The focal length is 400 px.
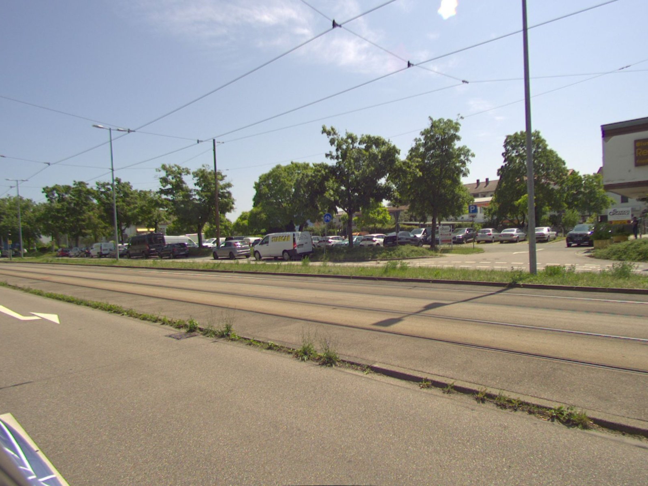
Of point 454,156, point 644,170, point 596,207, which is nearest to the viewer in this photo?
point 644,170

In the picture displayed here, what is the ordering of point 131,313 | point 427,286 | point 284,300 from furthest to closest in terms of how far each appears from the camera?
1. point 427,286
2. point 284,300
3. point 131,313

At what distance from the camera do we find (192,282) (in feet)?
54.9

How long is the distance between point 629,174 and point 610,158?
134cm

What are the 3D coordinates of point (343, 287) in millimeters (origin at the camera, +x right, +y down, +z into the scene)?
(590, 1321, 12257)

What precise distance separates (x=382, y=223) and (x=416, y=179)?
28.8 m

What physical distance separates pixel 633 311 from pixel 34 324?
11672 millimetres

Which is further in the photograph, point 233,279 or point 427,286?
point 233,279

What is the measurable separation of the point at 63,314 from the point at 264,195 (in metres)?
57.0

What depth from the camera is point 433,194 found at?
98.1 feet

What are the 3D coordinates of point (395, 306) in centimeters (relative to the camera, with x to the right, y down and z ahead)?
(151, 130, 850)

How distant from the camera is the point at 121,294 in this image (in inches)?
537

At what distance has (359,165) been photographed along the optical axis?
28.4m

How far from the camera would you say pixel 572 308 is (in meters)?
7.42

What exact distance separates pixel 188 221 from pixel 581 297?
122 ft

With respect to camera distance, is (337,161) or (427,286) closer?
(427,286)

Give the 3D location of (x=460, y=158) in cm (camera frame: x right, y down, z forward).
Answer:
(1002, -607, 2941)

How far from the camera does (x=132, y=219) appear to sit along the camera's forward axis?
48.4 meters

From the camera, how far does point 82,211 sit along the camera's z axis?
225 feet

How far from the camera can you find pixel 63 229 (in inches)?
2777

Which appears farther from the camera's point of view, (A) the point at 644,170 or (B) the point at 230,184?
(B) the point at 230,184

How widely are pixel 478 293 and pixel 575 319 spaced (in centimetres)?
350

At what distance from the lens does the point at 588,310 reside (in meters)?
7.14
